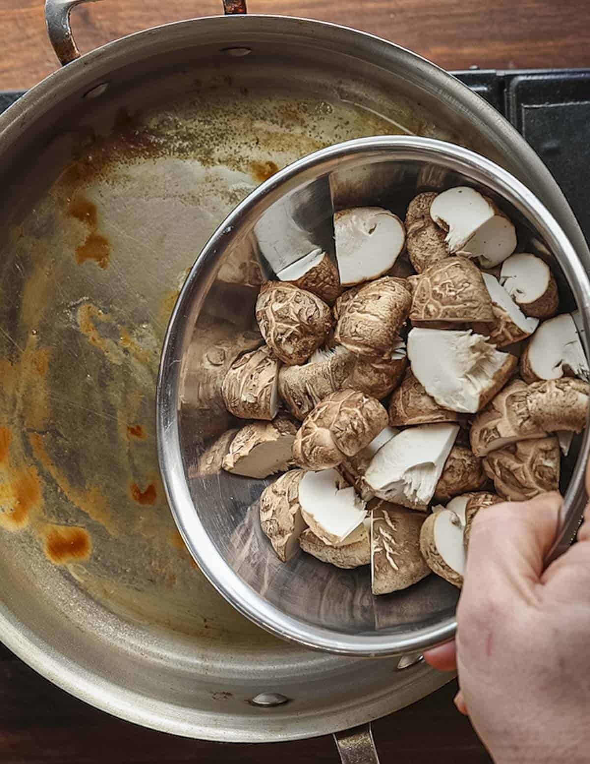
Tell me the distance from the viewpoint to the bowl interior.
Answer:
473 millimeters.
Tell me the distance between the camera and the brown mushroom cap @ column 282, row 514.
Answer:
449 millimeters.
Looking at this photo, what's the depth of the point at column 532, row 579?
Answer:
352 millimeters.
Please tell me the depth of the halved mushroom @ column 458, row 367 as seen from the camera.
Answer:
425 millimeters.
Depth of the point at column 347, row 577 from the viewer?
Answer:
457 millimeters.
